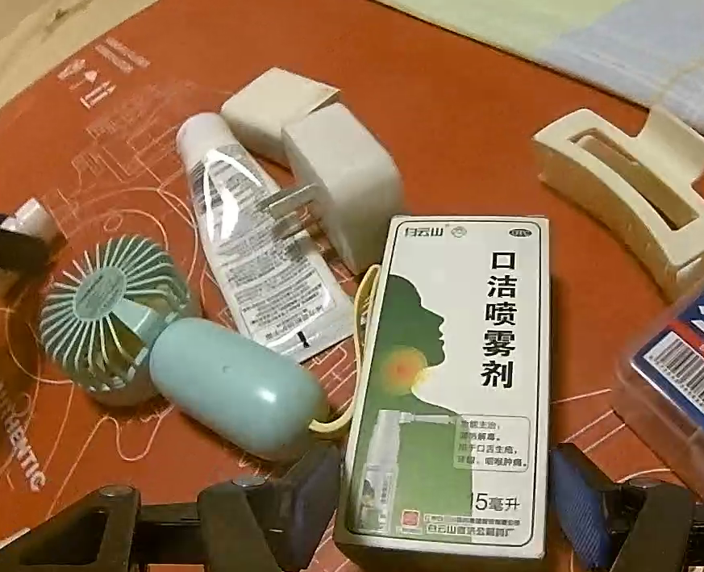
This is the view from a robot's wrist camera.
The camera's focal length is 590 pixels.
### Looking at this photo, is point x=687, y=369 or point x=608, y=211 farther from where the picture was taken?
Point x=608, y=211.

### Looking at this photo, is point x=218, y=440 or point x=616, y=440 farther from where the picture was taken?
Point x=218, y=440.

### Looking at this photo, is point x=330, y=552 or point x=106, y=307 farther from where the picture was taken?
Point x=106, y=307.

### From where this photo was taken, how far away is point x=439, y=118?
0.285 m.

